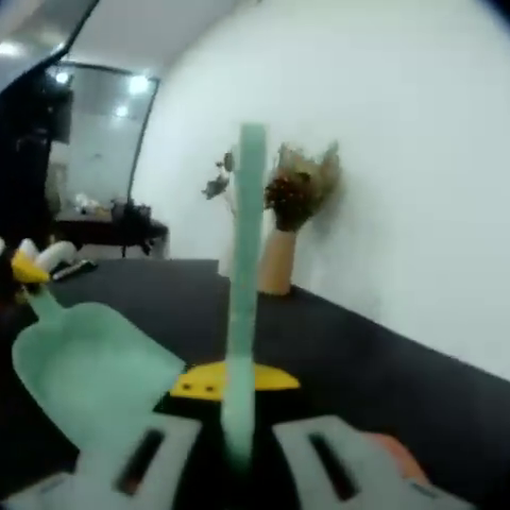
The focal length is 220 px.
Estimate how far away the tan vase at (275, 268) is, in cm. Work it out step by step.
True size ≈ 13.9 cm
Opposite edges: (272, 295), (280, 230)
Size in pixels = √((280 - 272)² + (295 - 230)²) = 65 px
Distance = focal length × true size / size in pixels = 220 × 13.9 / 65 = 47.0 cm
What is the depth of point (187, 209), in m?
1.091
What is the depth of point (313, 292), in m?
0.551
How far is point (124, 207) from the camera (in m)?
1.071
